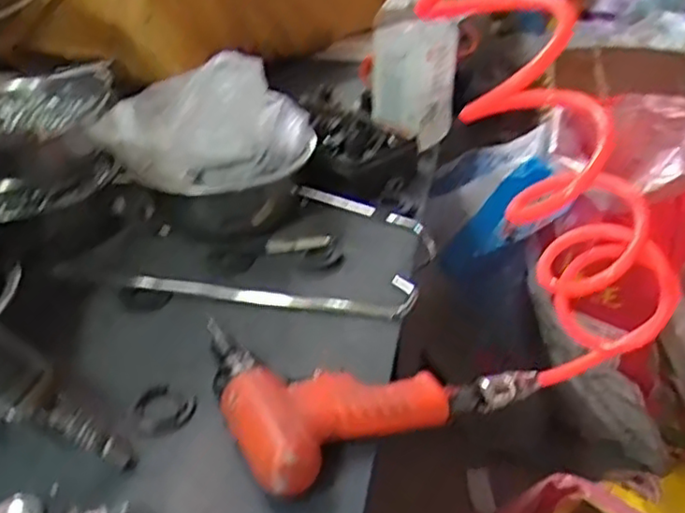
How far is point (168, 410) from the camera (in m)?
0.480
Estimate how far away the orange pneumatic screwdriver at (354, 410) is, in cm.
50.3
